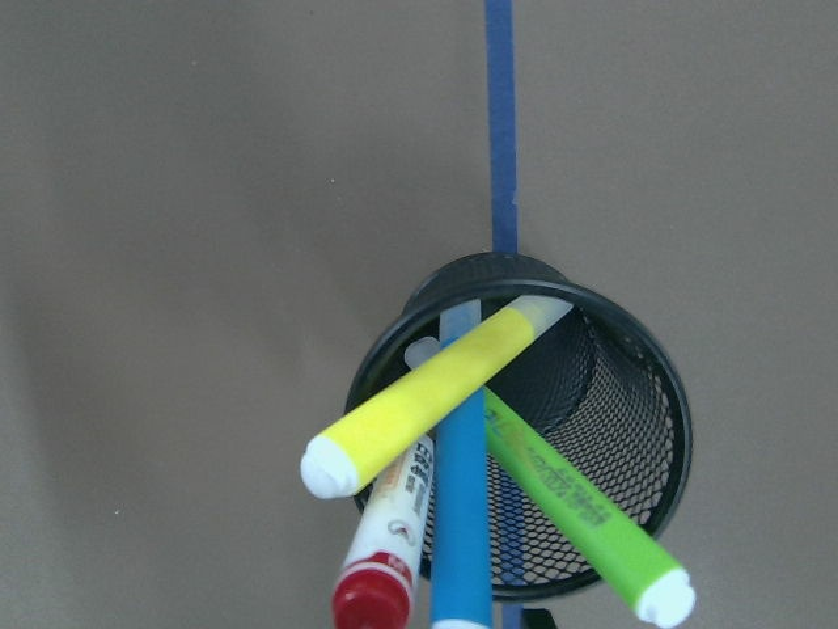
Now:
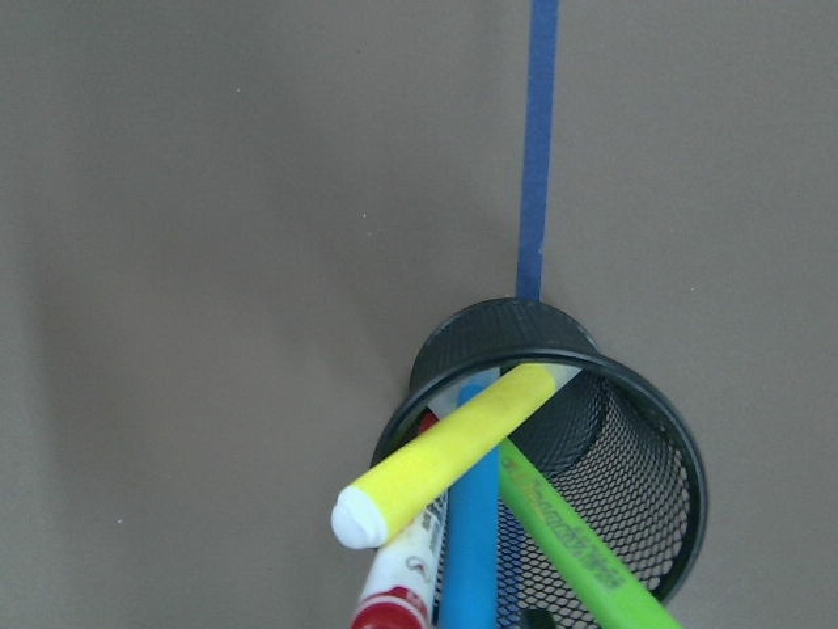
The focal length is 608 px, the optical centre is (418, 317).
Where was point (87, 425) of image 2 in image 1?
[74, 418]
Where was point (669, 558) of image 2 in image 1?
[658, 490]
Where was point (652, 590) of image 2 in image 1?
[643, 524]
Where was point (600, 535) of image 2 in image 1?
[593, 480]
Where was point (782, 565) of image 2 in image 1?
[789, 504]
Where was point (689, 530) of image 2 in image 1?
[675, 457]
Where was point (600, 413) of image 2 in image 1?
[589, 363]
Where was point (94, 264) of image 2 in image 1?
[67, 254]
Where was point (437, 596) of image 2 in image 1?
[423, 547]
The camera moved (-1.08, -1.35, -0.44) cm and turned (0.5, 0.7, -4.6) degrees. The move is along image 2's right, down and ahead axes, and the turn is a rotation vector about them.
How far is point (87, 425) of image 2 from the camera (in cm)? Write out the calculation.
Same point in image 1: (74, 418)
Lens distortion: small
With the camera's turn undone = (74, 418) rotated by (-0.5, -0.7, 4.6) degrees = (56, 396)
Disparity in x = 56 − 87 = -31 px
Pixels from centre = 56 − 418 = -362 px
Depth = (focal length × move right − pixels from centre × move ahead) / disparity = (608 × (-1.08) − (-362) × (-0.44)) / (-31) = (-656.64 − 159.28) / (-31) = -815.92 / (-31) = 26.3 cm
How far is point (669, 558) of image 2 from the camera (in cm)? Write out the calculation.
Same point in image 1: (658, 490)
Lens distortion: small
With the camera's turn undone = (658, 490) rotated by (-0.5, -0.7, 4.6) degrees = (635, 513)
Disparity in y = 513 − 558 = -45 px
Pixels from centre = 513 − 317 = 196 px
Depth = (focal length × move down − pixels from centre × move ahead) / disparity = (608 × (-1.35) − 196 × (-0.44)) / (-45) = (-820.8 − (-86.24)) / (-45) = -734.56 / (-45) = 16.3 cm
